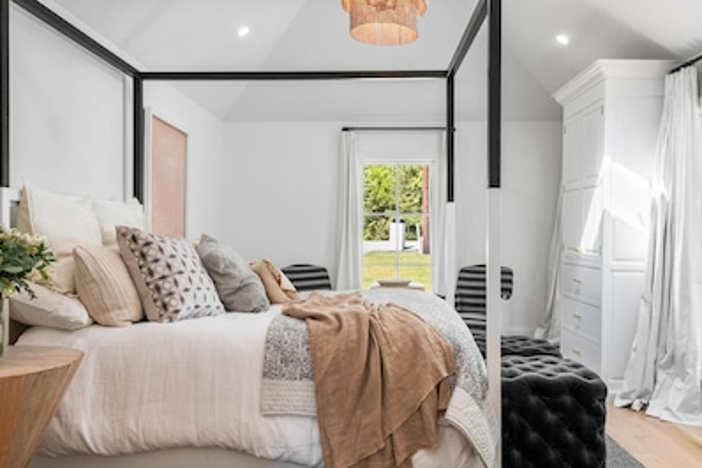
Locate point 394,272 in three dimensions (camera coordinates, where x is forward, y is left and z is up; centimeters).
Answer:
(647, -43, -39)

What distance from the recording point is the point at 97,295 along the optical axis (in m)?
2.62

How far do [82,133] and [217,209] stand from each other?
2.69 m

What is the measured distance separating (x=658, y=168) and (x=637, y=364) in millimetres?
1287

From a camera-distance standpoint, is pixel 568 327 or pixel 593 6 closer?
pixel 593 6

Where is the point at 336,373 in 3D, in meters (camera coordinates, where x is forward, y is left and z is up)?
(2.45, 0.05, -0.52)

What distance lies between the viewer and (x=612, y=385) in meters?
4.35

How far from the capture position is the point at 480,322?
4683 millimetres

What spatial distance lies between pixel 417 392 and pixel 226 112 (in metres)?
4.44

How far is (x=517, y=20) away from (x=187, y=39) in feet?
8.27

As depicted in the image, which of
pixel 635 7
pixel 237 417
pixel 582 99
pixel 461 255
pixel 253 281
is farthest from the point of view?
pixel 461 255

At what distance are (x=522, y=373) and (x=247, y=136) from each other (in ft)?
14.0

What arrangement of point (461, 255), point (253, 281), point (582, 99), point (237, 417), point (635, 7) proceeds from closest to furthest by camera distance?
1. point (237, 417)
2. point (253, 281)
3. point (635, 7)
4. point (582, 99)
5. point (461, 255)

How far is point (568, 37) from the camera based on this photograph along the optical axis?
4843 mm

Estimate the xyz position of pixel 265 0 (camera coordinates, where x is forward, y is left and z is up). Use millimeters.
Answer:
(4790, 615, 1682)

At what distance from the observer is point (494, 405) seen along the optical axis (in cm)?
252

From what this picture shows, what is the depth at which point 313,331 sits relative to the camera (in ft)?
8.37

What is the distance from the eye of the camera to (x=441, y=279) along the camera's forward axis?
6.27m

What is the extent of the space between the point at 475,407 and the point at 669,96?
2.82m

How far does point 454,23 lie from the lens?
5.79 m

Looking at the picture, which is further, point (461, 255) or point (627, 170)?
point (461, 255)

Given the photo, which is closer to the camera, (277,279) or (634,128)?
(277,279)

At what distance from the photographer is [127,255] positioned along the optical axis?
9.22 ft
